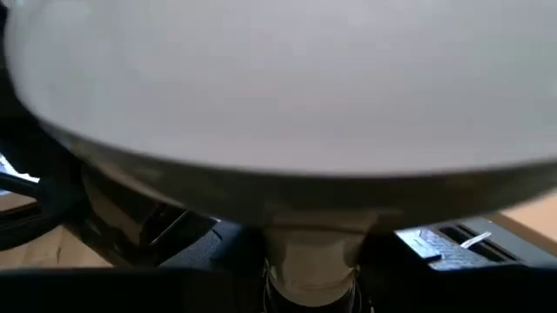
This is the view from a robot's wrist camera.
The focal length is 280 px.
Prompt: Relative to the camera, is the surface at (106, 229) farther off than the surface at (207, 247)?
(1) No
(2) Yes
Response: 2

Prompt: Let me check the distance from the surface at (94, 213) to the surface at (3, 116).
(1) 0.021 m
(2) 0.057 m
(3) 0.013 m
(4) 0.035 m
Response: 2

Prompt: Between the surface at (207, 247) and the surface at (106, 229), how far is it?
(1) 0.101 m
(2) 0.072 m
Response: 1

